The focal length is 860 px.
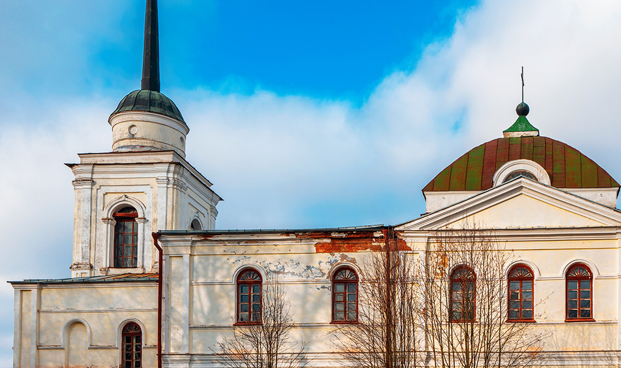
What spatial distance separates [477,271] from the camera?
74.0 ft

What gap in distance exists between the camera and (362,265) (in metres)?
23.4

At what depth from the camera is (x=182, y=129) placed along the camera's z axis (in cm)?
3252

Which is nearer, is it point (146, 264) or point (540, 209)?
point (540, 209)

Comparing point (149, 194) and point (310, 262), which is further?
point (149, 194)

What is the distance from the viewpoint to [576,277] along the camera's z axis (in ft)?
74.2

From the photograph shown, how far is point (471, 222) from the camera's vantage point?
75.9 feet

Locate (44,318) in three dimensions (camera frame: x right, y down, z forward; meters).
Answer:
(-7.76, 3.96, 25.51)

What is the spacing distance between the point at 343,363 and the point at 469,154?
26.6 feet

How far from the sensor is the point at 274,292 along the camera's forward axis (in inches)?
933

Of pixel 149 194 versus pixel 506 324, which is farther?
pixel 149 194

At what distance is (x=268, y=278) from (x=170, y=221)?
7.06 meters

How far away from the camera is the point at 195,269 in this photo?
79.6ft

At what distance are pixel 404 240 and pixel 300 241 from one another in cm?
289

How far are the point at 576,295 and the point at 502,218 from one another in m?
2.86

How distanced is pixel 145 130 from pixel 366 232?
11.4 metres

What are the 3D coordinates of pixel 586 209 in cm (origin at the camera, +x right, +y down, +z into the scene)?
(741, 68, 2264)

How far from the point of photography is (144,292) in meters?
25.2

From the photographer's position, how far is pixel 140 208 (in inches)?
1189

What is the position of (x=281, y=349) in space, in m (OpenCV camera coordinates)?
(-0.79, 4.51, 23.24)

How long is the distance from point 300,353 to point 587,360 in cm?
766
